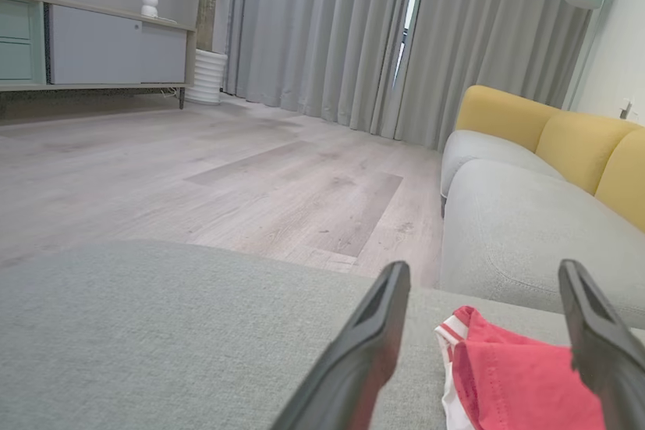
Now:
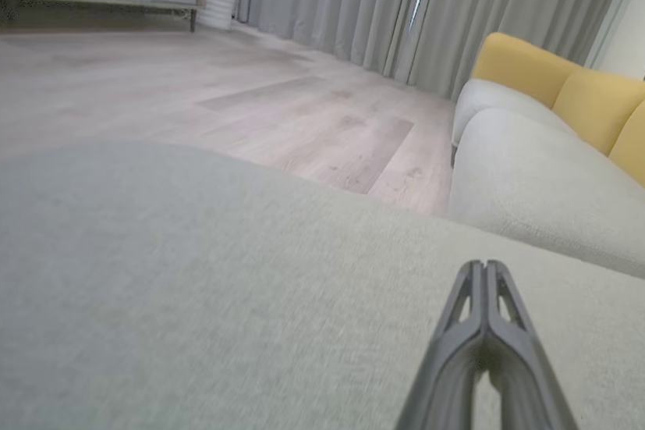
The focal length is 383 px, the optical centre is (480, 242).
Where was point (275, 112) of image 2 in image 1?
[265, 181]
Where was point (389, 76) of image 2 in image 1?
[376, 133]
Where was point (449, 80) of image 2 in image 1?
[434, 132]
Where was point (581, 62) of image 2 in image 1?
[559, 104]
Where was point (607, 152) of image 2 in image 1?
[593, 191]
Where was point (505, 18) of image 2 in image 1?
[483, 70]
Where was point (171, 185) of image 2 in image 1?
[150, 293]
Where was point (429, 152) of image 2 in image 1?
[419, 205]
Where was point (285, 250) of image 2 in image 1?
[266, 357]
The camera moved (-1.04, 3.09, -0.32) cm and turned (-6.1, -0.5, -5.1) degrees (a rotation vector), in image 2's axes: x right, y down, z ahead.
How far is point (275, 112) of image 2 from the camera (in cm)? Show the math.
In image 1: (265, 181)
Lens distortion: small
Without the rotation = (265, 181) rotated by (6.1, 0.5, 5.1) degrees = (272, 119)
Shift in y = 119 - 112 = 7 px, too small to triangulate
Depth ~ 158.2 cm
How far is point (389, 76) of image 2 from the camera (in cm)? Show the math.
In image 1: (376, 133)
Lens distortion: small
Without the rotation = (376, 133) rotated by (6.1, 0.5, 5.1) degrees = (388, 79)
Shift in y = 79 - 76 = 3 px, too small to triangulate
Depth ~ 338.3 cm
